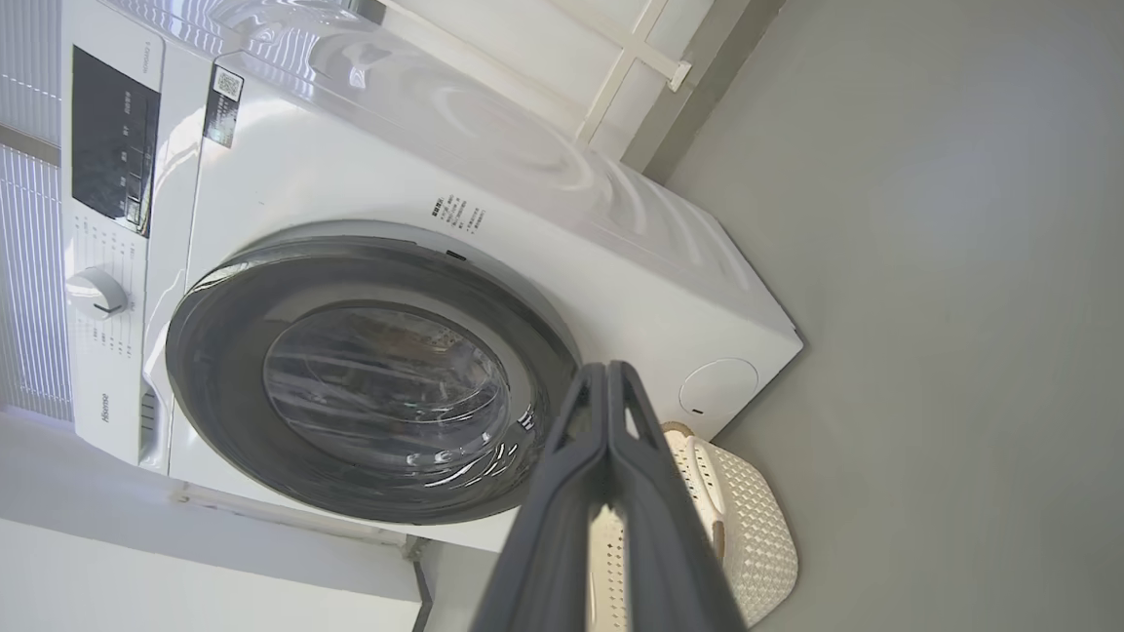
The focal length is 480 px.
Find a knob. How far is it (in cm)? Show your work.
Position in the image: (94, 294)
Edges: (84, 270), (107, 317)
Span in the image = √((107 - 84)² + (317 - 270)²) = 52 px
True span ≈ 4.6 cm
Depth = focal length · true span / span in the image = 480 · 4.6 / 52 = 42.5 cm
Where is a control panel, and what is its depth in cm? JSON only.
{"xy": [108, 154], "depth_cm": 37.8}
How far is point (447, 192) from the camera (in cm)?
42.7
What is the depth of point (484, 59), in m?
1.055
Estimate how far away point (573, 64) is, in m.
1.102
